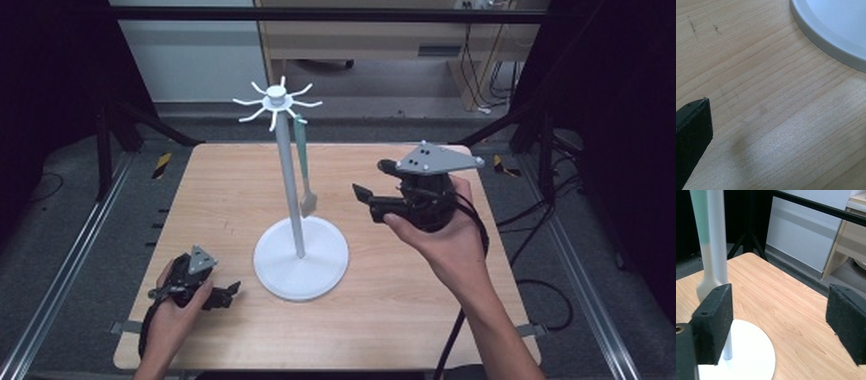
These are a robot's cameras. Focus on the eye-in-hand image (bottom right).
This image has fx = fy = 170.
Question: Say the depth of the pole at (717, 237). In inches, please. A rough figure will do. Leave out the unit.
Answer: 7

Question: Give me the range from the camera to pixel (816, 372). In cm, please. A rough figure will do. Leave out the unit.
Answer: 39

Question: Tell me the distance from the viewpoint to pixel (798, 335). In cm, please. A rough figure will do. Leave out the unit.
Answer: 46

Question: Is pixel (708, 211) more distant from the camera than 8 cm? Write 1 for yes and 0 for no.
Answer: 1

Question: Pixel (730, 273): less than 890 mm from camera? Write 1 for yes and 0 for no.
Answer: 1

